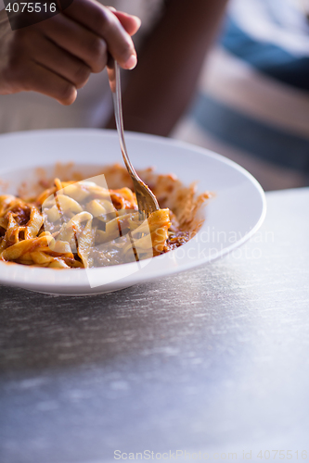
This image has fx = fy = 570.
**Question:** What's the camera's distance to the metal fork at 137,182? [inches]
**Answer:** It's about 19.7 inches away.

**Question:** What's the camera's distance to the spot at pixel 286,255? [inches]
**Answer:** It's about 20.2 inches away.

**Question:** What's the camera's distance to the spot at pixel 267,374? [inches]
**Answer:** It's about 15.0 inches away.

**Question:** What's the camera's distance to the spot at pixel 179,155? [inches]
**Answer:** It's about 23.3 inches away.

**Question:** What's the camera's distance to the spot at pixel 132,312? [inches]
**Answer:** It's about 16.8 inches away.

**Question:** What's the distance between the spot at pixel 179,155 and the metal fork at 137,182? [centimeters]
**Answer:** Around 10.7 centimeters, point to point.

